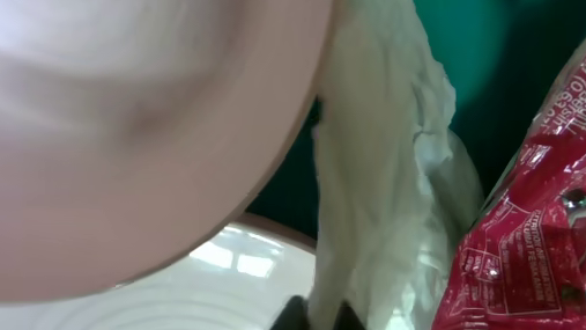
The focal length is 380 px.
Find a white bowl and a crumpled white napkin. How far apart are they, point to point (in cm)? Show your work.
White bowl: pixel (123, 88), depth: about 9.3 cm
Crumpled white napkin: pixel (379, 204), depth: about 9.9 cm
Difference across the image: about 7.1 cm
Depth difference = 9.9 - 9.3 = 0.6 cm
Total distance = sqrt(difference across the image^2 + depth difference^2) = sqrt(7.1^2 + 0.6^2) = 7.1 cm
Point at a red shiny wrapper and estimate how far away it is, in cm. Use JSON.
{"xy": [561, 239], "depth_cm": 10.9}
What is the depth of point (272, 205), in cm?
11.9
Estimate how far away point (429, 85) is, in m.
0.095
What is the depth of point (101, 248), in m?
0.074
